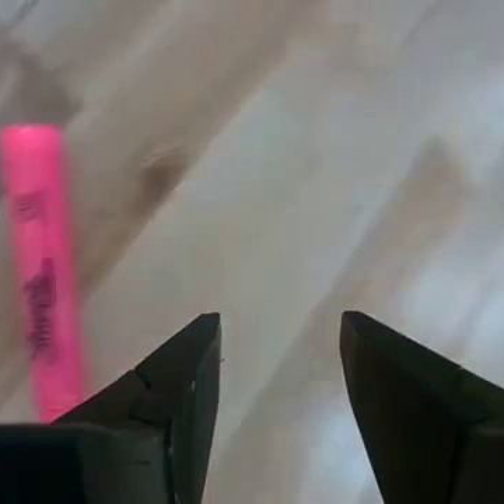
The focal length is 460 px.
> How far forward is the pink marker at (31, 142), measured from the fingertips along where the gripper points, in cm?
Around 4.6 centimetres
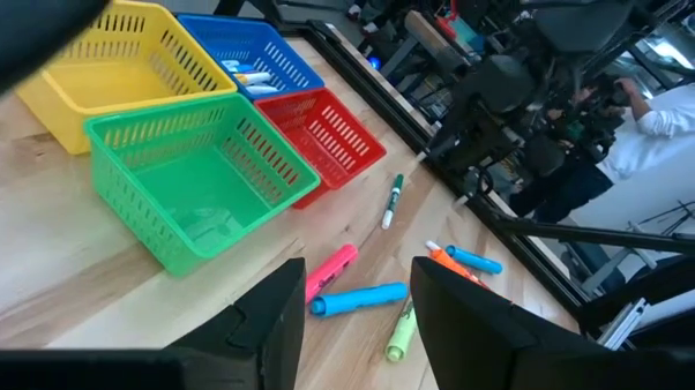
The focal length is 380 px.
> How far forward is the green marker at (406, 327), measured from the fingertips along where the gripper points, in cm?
Around 19.9 centimetres
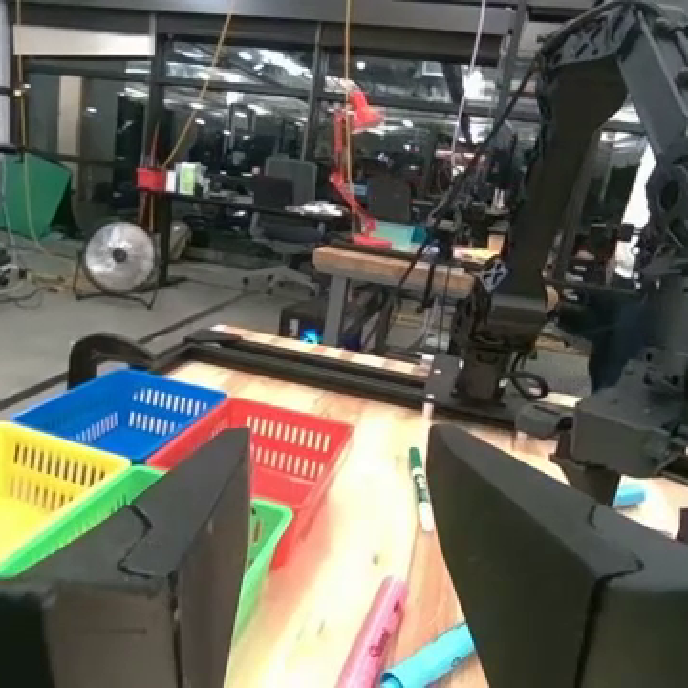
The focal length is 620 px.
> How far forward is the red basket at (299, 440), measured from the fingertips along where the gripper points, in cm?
Around 37.5 centimetres
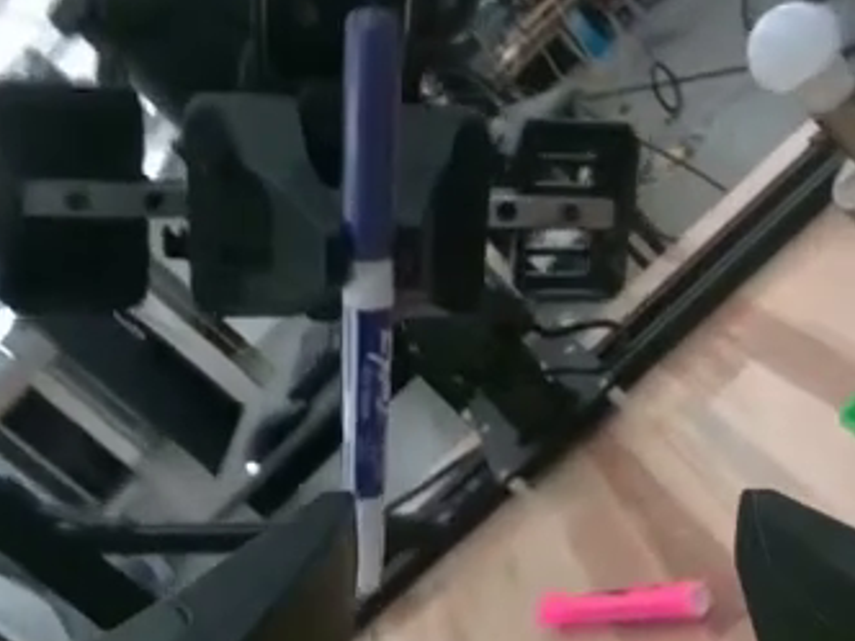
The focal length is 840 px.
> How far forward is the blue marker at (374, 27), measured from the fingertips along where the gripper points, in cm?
Around 8.2 centimetres
